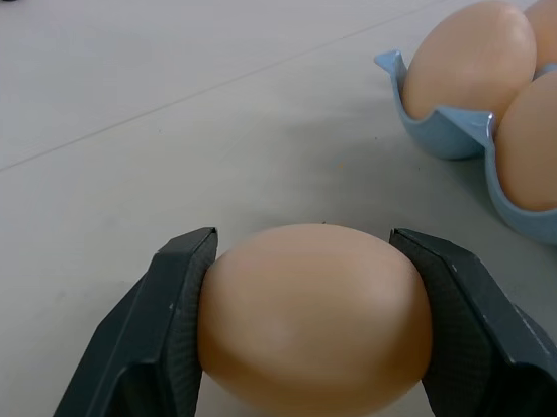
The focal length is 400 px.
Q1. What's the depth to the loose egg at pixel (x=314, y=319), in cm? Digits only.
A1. 6.8

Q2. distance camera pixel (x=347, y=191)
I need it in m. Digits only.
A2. 0.143

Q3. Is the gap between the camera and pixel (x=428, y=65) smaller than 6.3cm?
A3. no

